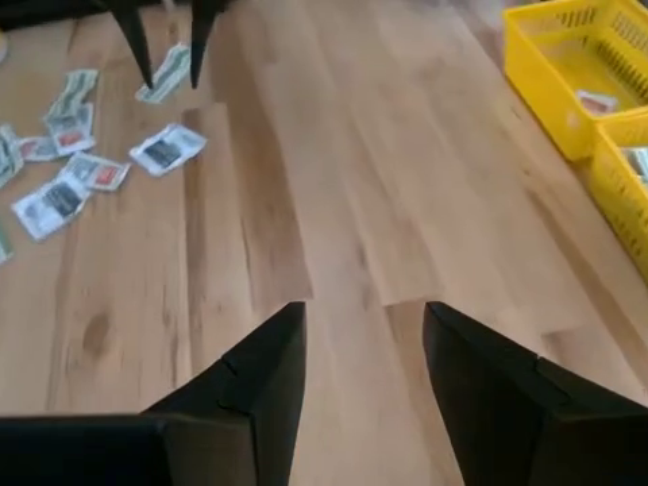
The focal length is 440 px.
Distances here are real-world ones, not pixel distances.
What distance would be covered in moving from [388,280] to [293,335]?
22.7 cm

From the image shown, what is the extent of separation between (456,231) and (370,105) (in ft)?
0.514

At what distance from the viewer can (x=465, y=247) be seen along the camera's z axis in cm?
31.5

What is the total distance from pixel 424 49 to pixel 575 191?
0.218m

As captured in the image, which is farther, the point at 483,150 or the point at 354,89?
the point at 354,89

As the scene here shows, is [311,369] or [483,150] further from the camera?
[483,150]

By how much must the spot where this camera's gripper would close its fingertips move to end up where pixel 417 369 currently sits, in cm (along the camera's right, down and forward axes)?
(4.6, 6.0, 16.1)

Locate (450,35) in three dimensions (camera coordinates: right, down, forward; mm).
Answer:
(134, -220, 459)

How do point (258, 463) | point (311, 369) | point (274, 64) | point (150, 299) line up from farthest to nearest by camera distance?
point (274, 64) → point (150, 299) → point (311, 369) → point (258, 463)

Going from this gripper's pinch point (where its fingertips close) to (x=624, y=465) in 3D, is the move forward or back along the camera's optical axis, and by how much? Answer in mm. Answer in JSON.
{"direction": "back", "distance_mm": 66}

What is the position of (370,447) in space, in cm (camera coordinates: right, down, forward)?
(2.7, 11.6, 24.8)

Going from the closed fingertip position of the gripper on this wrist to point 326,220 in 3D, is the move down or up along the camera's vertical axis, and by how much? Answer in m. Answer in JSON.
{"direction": "up", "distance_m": 0.035}

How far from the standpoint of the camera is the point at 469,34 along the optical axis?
457 mm

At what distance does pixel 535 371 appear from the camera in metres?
0.068

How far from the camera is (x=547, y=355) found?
0.267m

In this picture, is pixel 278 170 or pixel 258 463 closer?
pixel 258 463

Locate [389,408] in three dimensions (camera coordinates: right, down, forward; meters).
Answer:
(0.039, 0.098, 0.258)

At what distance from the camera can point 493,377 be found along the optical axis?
69mm

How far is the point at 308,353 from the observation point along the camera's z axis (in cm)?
28.2

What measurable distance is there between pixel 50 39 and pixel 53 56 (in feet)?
0.125

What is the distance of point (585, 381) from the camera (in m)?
0.065

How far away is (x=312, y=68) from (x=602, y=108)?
0.893 feet

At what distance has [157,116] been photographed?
1.390ft

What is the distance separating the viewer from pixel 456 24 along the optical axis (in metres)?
0.468

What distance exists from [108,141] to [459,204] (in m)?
0.323

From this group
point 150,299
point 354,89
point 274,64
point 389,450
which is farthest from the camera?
point 274,64

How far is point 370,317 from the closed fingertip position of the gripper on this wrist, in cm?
18.6
